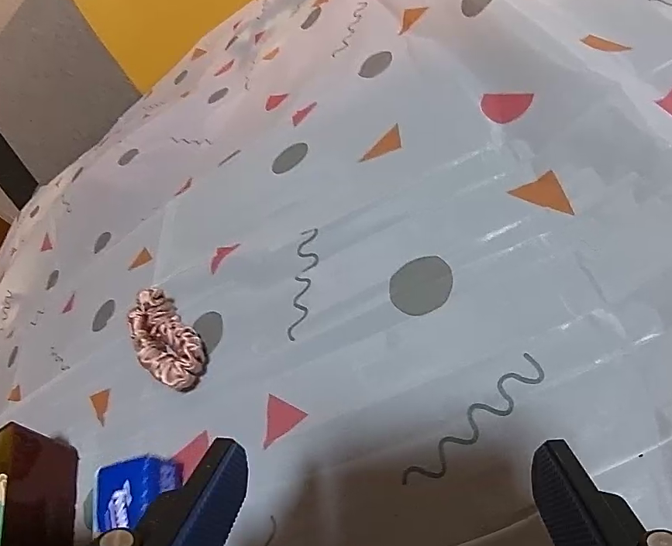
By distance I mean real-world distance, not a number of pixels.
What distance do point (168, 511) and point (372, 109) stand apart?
292mm

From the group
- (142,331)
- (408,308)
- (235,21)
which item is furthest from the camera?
(235,21)

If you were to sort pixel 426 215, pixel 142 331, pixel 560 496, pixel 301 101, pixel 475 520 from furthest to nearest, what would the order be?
1. pixel 301 101
2. pixel 142 331
3. pixel 426 215
4. pixel 475 520
5. pixel 560 496

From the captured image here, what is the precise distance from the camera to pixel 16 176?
3.362 feet

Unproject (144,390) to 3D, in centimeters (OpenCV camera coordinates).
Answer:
(-12.4, 7.2, 28.3)

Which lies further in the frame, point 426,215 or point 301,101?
point 301,101

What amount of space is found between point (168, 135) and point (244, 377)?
0.416 m

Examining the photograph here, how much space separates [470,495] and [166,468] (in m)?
0.151

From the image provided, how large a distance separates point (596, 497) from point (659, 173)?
15.8 cm

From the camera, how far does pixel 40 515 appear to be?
23.2 cm

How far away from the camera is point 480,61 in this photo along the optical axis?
0.891 ft

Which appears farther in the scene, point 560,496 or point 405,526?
point 405,526

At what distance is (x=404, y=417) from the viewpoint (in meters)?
0.186

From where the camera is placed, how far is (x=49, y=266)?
0.554 metres

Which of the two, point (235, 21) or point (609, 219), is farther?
point (235, 21)

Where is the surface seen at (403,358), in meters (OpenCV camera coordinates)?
(0.029, 0.037, 0.201)

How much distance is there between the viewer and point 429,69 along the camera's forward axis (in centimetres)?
30.6

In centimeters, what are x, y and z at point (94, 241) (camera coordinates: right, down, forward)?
(-29.3, -4.3, 52.7)

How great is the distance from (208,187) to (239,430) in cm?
22.6

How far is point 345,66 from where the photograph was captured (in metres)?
0.377

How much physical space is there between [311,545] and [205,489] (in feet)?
0.347

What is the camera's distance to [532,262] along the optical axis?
0.194 meters

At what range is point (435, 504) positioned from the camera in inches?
6.24
